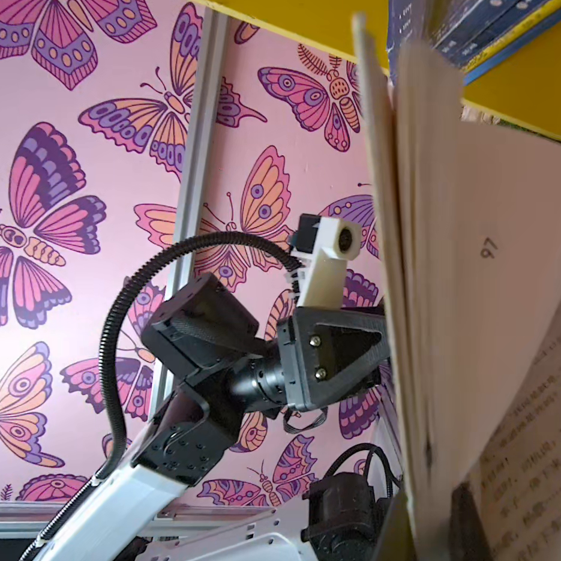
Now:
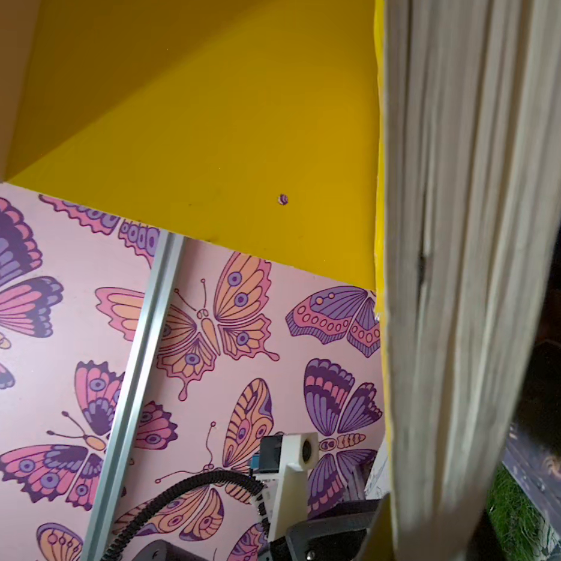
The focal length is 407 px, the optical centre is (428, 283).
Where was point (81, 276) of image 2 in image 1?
[120, 194]
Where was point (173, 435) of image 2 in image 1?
hidden
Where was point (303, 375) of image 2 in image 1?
hidden
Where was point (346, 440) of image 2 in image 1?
hidden
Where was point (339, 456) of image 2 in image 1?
hidden
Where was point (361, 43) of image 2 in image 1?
out of view
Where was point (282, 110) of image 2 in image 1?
out of view
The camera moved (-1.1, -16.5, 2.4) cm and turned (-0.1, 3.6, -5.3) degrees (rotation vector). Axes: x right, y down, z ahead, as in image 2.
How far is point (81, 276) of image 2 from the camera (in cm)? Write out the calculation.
Same point in image 1: (120, 194)
Lens distortion: small, but non-square pixels can throw off triangulation
Estimated depth ~ 56.7 cm
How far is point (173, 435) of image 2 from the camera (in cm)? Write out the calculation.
Same point in image 1: hidden, so can't triangulate
Estimated depth ~ 65.6 cm
